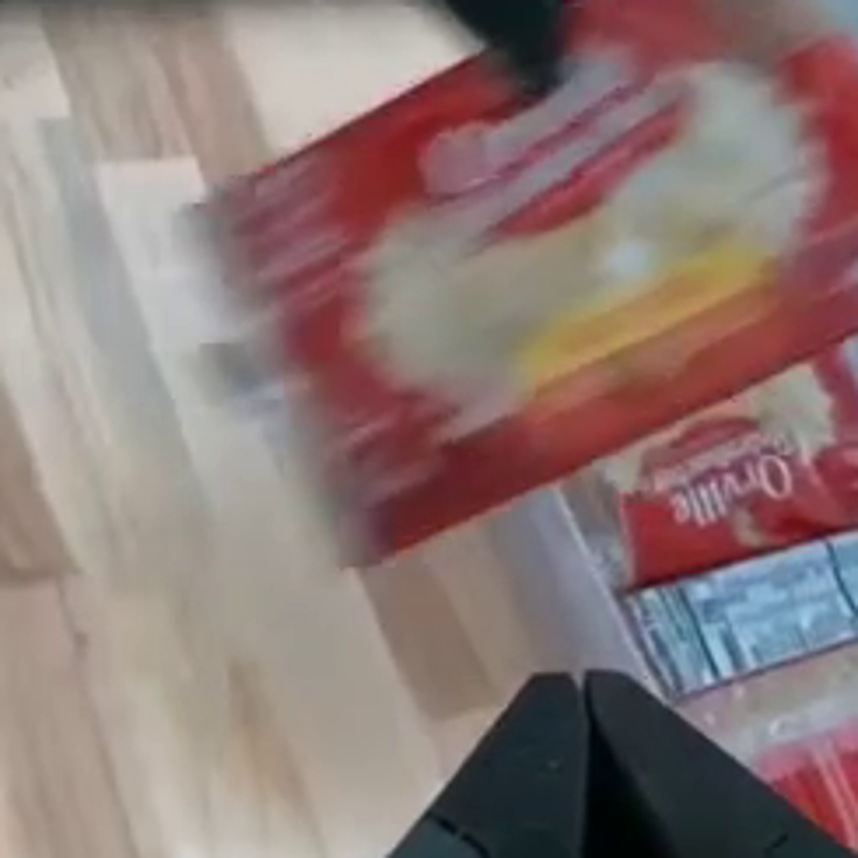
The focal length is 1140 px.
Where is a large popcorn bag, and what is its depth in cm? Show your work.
Position in the image: (534, 267)
Edge pixels: (536, 99), (688, 415)
Size in the image = √((688 - 536)² + (415 - 99)²) = 351 px
Actual size ≈ 8.9 cm
Distance from the camera = focal length · actual size / size in the image = 1140 · 8.9 / 351 = 28.9 cm
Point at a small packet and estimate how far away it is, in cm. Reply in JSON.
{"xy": [768, 474], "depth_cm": 41.4}
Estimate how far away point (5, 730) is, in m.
0.35
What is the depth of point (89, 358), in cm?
43.0
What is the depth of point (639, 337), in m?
0.27
